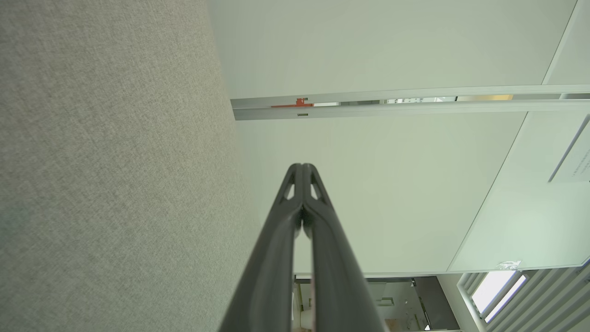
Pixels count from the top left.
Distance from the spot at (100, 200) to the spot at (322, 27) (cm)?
63.5cm

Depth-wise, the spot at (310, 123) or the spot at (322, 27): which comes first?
the spot at (322, 27)

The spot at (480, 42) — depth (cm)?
60.1cm

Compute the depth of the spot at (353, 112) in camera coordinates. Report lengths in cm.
74.4cm

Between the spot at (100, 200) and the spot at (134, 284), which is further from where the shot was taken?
the spot at (134, 284)

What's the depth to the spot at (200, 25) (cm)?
30.0cm

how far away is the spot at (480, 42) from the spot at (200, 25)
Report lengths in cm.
72.2cm

